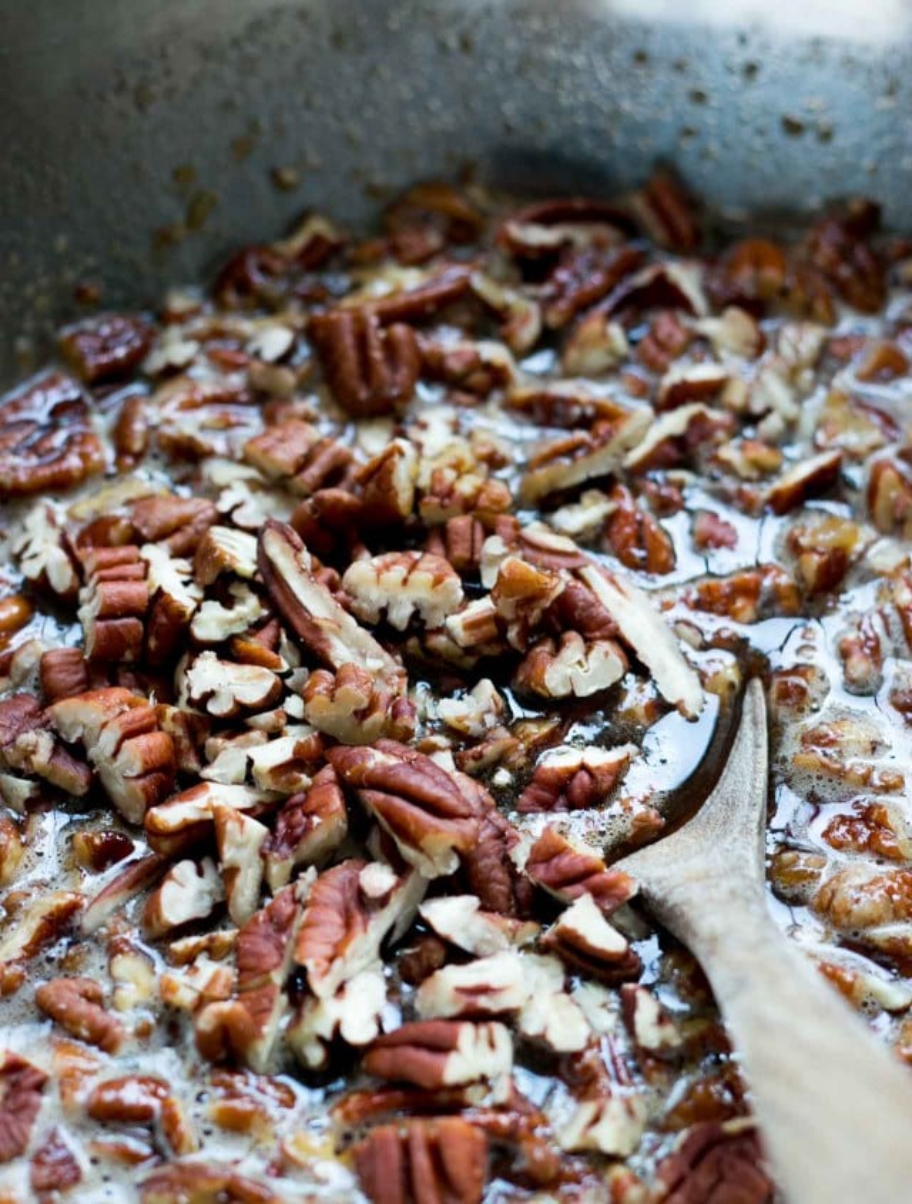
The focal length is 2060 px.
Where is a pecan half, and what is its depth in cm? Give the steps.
Position in the image: (412, 802)
Endpoints: (331, 748), (466, 851)
Apparent span = sqrt((466 - 331)^2 + (851 - 748)^2) = 170 px
Real span ≈ 2.1 cm
Depth = focal length * real span / apparent span = 2060 * 2.1 / 170 = 25.4 cm
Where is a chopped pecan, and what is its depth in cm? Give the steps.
Position in the image: (254, 988)
Endpoints: (231, 1053), (291, 886)
Apparent span = sqrt((291 - 231)^2 + (1053 - 886)^2) = 177 px
Real span ≈ 2.2 cm
Depth = focal length * real span / apparent span = 2060 * 2.2 / 177 = 25.6 cm
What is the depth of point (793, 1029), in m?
0.23
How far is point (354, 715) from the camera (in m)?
0.27
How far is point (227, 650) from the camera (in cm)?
28.6
